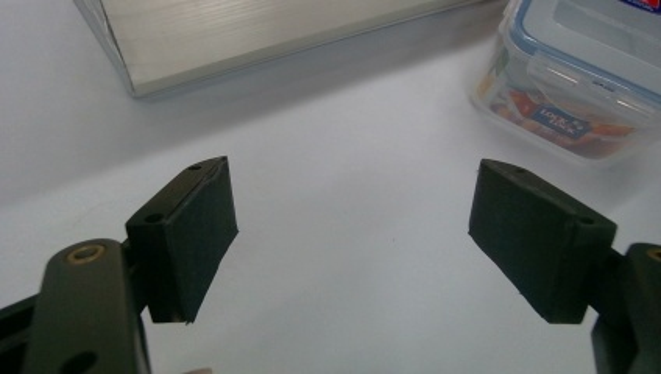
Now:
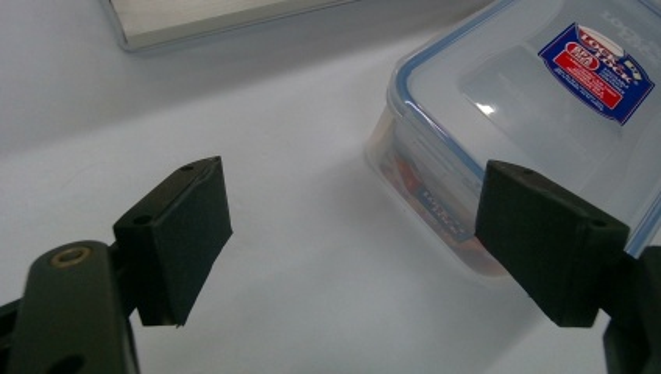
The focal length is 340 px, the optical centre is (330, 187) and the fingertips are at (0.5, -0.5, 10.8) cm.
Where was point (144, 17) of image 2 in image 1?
[151, 68]
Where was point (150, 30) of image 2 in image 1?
[155, 78]
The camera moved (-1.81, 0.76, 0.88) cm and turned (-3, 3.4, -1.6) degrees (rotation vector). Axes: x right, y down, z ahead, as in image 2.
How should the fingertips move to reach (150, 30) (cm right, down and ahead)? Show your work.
In image 1: (155, 78)
Lens distortion: small
With the camera's turn undone = (155, 78) rotated by (3, -3.4, 1.6) degrees = (129, 49)
Shift in x = 129 - 150 = -21 px
Pixels from centre = 129 - 330 = -201 px
Depth = (focal length × move right - pixels from centre × move ahead) / shift = (340 × (-1.81) - (-201) × 0.88) / (-21) = (-615.4 - (-176.88)) / (-21) = -438.52 / (-21) = 20.9 cm
Right of the camera ≈ -11.2 cm
Down from the camera ≈ -9.8 cm
Offset = (right, down, depth) - fingertips = (-11.2, -9.8, 20.9) - (0.5, -0.5, 10.8) = (-11.7, -9.3, 10.1) cm
Between the fingers? no
